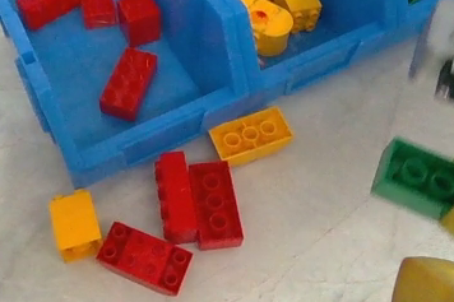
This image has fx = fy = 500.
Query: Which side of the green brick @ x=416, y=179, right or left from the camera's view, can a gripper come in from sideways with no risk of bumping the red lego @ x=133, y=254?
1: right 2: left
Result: 1: right
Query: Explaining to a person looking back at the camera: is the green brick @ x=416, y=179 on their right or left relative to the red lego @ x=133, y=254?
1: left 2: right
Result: 1: left
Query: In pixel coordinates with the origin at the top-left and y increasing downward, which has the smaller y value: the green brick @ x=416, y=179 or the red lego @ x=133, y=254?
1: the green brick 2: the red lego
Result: 1: the green brick
